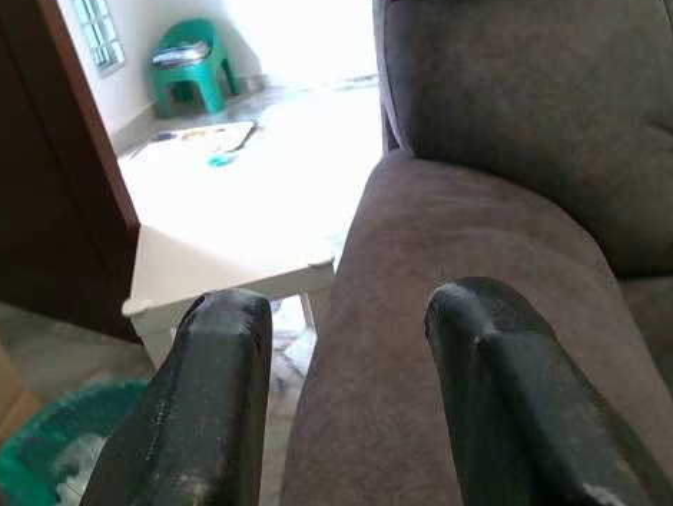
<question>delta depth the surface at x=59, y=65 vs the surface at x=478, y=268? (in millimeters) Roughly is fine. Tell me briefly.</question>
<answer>503 mm behind.</answer>
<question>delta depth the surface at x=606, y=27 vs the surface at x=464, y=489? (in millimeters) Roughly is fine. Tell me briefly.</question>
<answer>510 mm behind.</answer>
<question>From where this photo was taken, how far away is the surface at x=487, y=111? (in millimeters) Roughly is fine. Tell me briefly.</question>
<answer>623 mm, roughly.</answer>
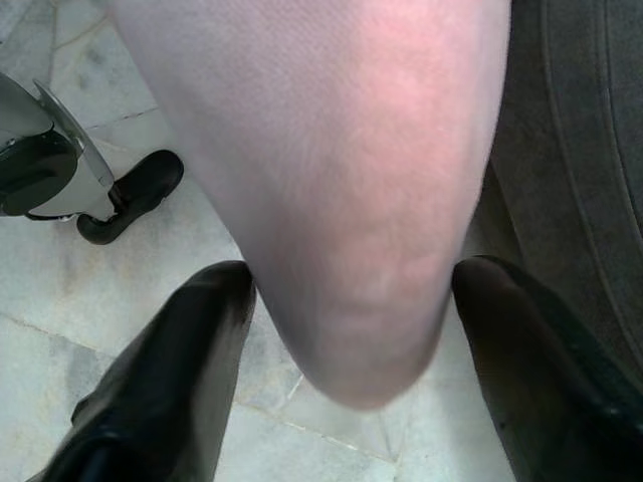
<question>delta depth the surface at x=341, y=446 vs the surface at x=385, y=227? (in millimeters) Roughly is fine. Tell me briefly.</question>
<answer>585 mm behind.</answer>
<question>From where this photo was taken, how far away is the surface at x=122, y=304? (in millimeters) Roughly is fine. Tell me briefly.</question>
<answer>659 mm, roughly.</answer>
